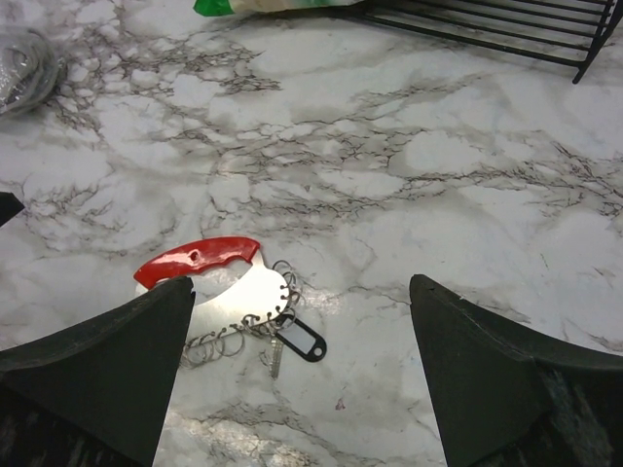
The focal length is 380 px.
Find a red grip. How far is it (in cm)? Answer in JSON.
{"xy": [191, 258], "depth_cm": 34.0}
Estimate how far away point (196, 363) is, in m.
0.313
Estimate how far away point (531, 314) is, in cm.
28.2
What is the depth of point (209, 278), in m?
0.336
